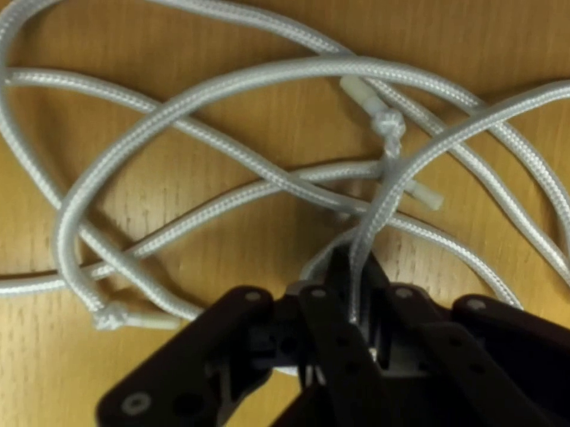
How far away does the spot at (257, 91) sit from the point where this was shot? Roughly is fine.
0.16 metres

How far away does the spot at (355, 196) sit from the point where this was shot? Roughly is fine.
0.17 metres

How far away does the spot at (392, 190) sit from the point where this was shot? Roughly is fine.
0.15 metres

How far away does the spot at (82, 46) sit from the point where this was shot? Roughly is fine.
0.15 metres

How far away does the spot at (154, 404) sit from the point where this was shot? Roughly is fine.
0.08 metres

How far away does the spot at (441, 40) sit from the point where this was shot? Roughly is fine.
0.16 metres

